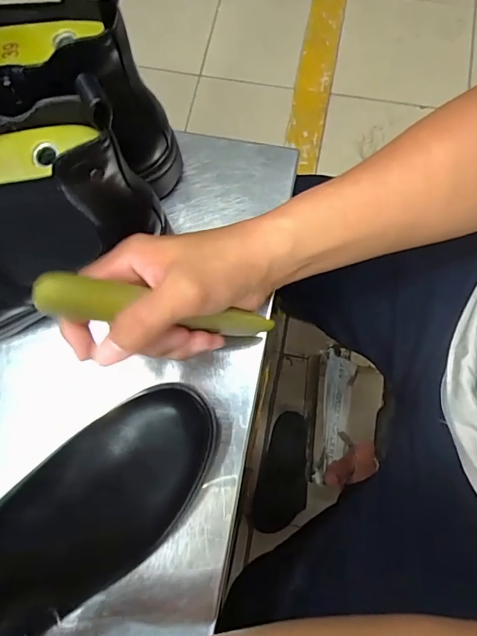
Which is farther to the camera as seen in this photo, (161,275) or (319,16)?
(319,16)

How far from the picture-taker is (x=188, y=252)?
254 millimetres

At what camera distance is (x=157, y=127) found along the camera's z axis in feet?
1.030

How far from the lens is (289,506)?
98.7 cm

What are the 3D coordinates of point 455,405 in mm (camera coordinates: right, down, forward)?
(169, 68, 334)

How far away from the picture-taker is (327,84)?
4.179ft

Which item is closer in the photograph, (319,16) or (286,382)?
(286,382)

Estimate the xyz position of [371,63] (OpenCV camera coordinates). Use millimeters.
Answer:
(395, -754, 1272)

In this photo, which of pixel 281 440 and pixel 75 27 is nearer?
pixel 75 27

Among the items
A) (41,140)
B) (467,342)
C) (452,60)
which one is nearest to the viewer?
(41,140)

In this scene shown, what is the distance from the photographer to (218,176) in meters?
0.378

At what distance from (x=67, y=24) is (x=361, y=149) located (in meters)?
1.100

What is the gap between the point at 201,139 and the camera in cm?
38.6

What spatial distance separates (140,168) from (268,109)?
1.109m

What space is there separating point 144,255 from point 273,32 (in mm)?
1393

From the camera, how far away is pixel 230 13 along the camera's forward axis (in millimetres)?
1341

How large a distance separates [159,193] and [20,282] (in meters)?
0.138

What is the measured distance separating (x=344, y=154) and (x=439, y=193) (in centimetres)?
100.5

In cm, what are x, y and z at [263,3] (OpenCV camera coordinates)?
(7.8, -99.2, 135.4)

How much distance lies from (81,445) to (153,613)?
0.138 m

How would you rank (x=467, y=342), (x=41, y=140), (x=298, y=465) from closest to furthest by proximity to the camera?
(x=41, y=140) < (x=467, y=342) < (x=298, y=465)

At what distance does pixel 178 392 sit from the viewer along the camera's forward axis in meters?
0.309

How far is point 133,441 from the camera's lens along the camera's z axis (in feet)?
0.947
